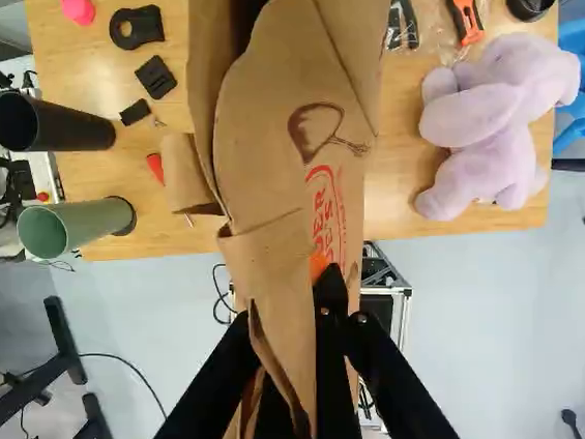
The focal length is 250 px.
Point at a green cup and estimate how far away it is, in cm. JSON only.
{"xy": [51, 229], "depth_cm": 43.2}
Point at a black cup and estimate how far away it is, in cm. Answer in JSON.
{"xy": [25, 122], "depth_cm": 40.0}
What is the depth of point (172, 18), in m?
0.476
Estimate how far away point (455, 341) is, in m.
1.340
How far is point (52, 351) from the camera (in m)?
1.474
